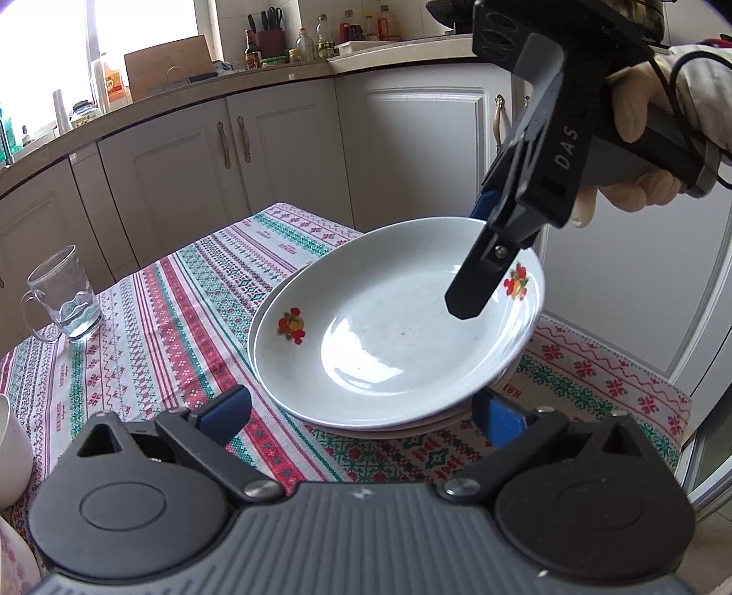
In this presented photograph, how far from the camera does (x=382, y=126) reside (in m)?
0.903

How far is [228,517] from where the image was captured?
0.051 metres

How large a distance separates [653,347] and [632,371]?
0.588 meters

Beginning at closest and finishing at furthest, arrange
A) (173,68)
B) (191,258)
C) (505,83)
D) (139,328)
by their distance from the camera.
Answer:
(139,328)
(191,258)
(505,83)
(173,68)

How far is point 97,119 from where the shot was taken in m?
0.541

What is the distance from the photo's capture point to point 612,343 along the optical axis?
2.133 feet

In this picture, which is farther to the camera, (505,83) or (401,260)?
(505,83)

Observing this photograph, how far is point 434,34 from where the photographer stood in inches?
39.98

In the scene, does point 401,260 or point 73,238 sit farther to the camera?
point 73,238

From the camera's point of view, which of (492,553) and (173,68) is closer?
(492,553)

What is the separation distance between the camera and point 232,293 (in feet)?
1.116

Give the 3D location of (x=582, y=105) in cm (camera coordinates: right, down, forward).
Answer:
(8.8, -8.1, 9.8)

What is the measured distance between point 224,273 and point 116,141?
0.668m

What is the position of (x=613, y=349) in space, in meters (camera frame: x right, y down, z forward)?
(0.597, 0.099, 0.649)

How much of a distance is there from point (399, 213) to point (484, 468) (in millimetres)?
1040

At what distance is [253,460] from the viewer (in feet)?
0.608

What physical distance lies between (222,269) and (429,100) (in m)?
0.669

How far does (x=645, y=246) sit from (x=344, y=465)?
26.91 inches

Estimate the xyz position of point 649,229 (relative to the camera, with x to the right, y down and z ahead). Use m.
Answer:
(0.553, -0.151, 0.473)

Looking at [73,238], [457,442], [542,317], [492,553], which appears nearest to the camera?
[492,553]

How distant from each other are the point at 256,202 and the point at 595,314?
39.01 inches

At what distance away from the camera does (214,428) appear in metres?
0.103

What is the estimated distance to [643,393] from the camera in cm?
17.1
